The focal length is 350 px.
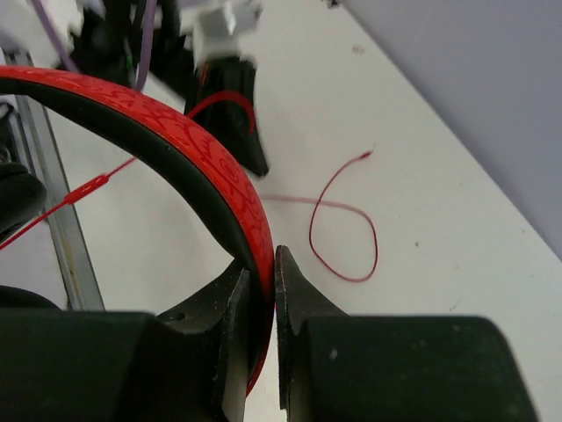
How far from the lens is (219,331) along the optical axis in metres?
0.068

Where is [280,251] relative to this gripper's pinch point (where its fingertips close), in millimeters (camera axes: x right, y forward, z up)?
(6, -5, 2)

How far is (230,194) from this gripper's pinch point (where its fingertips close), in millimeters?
50

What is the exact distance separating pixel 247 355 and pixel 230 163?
0.213 feet

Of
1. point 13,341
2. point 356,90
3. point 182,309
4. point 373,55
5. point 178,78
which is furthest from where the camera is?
point 373,55

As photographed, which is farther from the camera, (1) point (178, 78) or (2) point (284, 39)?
(2) point (284, 39)

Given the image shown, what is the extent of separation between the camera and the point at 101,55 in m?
0.361

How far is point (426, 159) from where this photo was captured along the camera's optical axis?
0.656m

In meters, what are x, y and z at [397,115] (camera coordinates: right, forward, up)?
(0.237, 0.700, 0.205)

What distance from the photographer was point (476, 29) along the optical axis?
1.912 feet

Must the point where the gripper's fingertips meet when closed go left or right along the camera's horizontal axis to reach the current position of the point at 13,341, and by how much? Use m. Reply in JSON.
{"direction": "left", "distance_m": 0.018}

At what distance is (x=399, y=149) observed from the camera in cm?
66.2

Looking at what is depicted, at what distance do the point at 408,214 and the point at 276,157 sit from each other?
256 millimetres

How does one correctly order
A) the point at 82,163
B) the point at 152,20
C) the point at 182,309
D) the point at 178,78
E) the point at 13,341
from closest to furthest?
the point at 13,341 → the point at 182,309 → the point at 152,20 → the point at 178,78 → the point at 82,163

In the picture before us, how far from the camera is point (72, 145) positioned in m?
0.602

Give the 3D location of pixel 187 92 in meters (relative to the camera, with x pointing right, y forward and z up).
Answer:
(-0.101, 0.370, 0.133)

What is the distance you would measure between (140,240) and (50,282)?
13.7 cm

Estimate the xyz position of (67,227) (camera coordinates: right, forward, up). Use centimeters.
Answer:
(-33.7, 53.7, -1.7)

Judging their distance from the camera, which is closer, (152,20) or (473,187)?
(152,20)

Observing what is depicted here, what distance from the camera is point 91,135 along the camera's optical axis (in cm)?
61.4

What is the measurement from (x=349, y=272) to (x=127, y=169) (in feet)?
1.357

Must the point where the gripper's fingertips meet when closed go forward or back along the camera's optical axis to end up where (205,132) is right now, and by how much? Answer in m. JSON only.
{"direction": "back", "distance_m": 0.038}

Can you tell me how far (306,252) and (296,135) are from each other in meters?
0.234

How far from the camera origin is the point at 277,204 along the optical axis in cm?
58.7

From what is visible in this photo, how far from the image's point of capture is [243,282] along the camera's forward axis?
109 mm

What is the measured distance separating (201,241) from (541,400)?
53.8 cm
